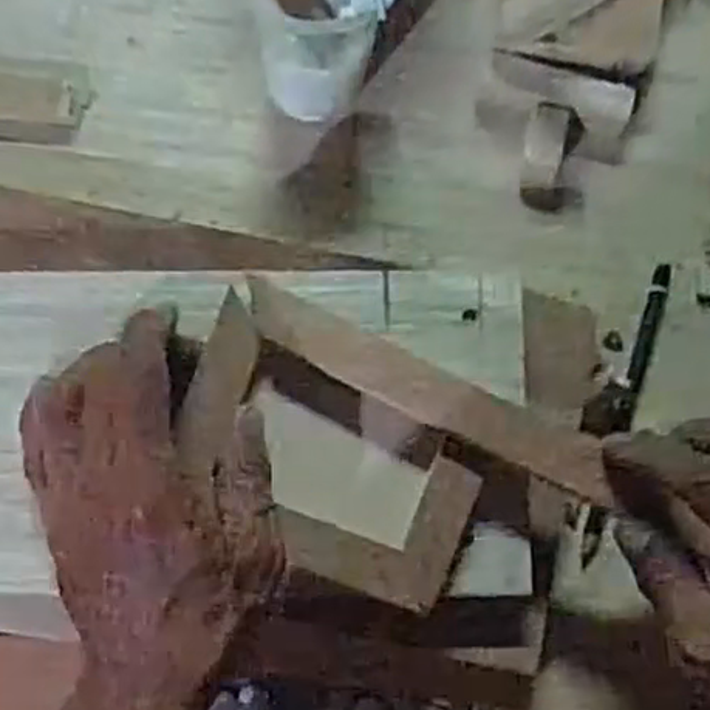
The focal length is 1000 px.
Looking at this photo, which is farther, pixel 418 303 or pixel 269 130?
pixel 269 130

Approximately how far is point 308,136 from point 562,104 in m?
0.116

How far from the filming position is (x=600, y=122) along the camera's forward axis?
484mm

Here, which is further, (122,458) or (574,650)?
(574,650)

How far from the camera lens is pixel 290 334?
1.322ft

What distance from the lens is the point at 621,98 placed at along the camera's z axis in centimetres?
48.0

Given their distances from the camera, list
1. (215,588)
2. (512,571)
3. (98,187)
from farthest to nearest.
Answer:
(98,187) > (512,571) > (215,588)

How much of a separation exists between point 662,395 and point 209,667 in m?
0.242

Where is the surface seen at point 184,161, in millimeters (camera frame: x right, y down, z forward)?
(-81, -90, 482)

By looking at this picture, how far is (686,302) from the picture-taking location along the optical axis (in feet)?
1.546

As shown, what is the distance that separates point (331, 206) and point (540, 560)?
7.39 inches

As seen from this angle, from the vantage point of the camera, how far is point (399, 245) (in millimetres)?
466

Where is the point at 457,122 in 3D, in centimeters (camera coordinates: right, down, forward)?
(4.6, -10.5, 48.4)

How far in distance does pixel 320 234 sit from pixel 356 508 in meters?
0.141

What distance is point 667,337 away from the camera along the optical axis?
0.467 meters

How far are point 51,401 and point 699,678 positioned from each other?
253 millimetres

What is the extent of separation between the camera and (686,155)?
0.499m

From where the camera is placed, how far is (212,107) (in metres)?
0.490

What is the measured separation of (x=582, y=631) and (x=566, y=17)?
266 mm

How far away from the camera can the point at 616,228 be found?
0.480m

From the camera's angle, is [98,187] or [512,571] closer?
[512,571]

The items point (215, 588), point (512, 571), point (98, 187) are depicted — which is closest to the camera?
point (215, 588)

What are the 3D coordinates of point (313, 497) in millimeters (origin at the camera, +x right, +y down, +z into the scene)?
(-16, 56, 389)
